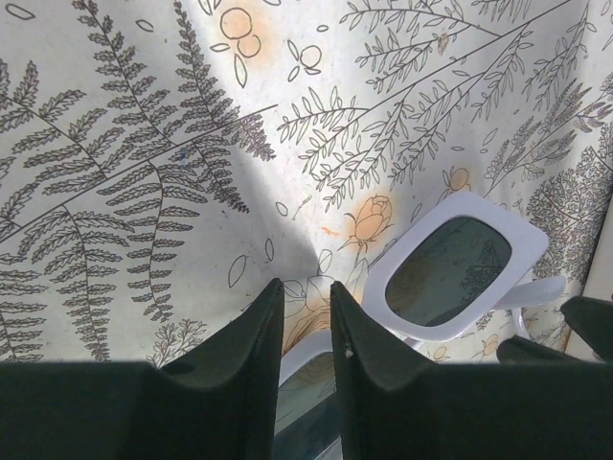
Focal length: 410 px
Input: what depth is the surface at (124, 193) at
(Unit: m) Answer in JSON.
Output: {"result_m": 0.116}
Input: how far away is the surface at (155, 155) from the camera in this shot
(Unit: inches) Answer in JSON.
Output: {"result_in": 4.6}
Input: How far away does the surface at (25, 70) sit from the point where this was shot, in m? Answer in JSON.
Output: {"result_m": 0.096}
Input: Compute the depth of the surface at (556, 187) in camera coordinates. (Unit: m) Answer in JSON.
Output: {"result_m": 0.207}
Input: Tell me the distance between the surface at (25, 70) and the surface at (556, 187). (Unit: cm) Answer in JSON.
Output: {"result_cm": 22.3}
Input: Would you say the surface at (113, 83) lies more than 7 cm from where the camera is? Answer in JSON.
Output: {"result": true}
